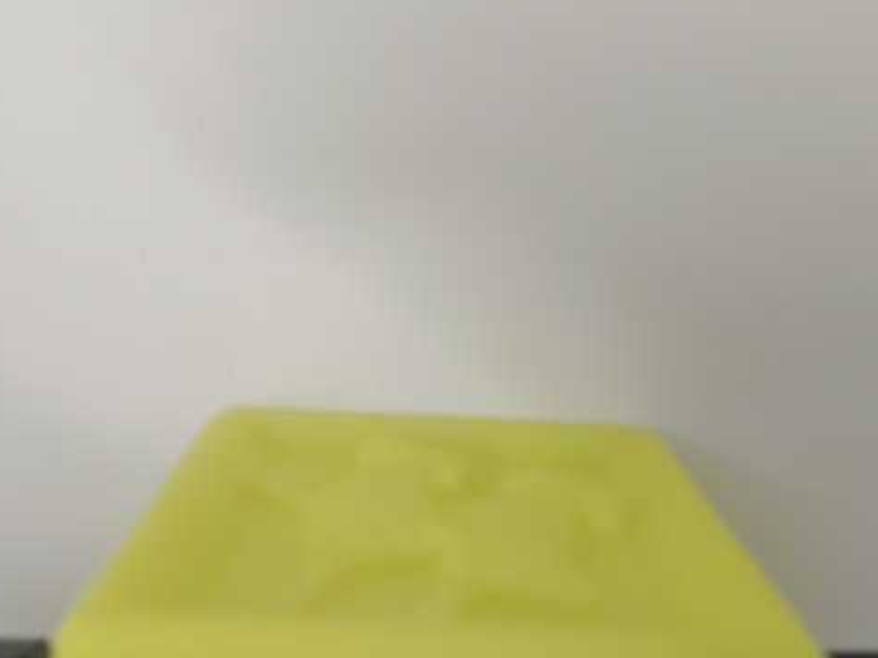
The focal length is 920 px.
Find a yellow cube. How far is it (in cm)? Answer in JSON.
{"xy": [379, 638], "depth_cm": 6.8}
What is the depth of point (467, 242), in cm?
10.7
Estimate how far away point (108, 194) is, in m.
0.106
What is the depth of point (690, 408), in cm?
11.2
